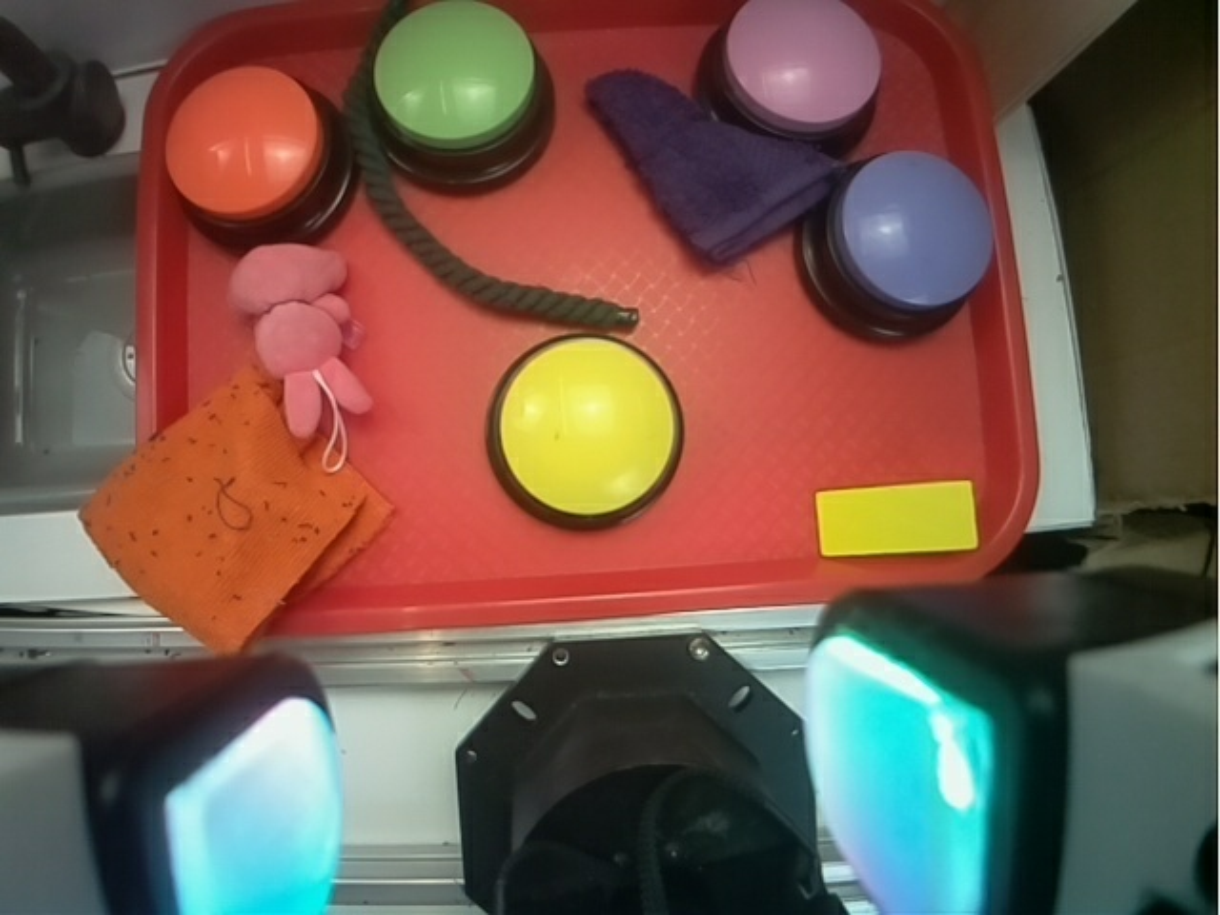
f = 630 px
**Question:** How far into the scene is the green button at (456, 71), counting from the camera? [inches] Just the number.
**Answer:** 10.4

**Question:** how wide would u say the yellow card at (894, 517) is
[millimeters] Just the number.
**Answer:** 31

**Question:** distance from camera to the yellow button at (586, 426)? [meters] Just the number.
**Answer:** 0.257

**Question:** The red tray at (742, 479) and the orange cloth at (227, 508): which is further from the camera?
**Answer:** red tray

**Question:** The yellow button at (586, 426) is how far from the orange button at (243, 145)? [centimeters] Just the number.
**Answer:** 19.1

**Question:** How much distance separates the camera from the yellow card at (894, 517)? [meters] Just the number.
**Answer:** 0.282

